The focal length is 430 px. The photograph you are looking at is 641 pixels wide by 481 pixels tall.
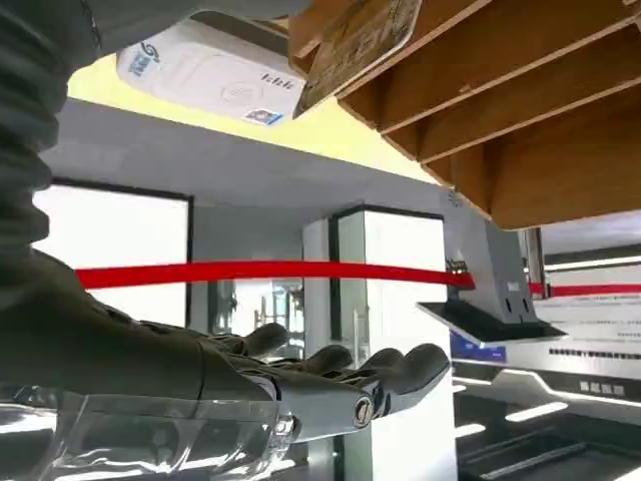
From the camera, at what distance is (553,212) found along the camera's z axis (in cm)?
21.0

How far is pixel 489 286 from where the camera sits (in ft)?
4.097

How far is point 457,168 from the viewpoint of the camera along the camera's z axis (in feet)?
0.760

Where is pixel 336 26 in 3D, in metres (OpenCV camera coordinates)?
(0.006, -0.078, 0.157)

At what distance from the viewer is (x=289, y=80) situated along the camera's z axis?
293mm

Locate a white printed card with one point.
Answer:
[217, 70]

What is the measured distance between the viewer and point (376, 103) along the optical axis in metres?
0.200

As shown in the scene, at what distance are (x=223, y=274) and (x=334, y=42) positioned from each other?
0.894 meters

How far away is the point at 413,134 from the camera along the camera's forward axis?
0.212 metres

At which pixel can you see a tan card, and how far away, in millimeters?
[358,41], 129 millimeters

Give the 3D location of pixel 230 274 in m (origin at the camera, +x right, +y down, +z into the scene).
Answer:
(-0.204, 0.077, 1.006)

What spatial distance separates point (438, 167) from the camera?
0.221m

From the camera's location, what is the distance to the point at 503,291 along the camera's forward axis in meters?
1.250
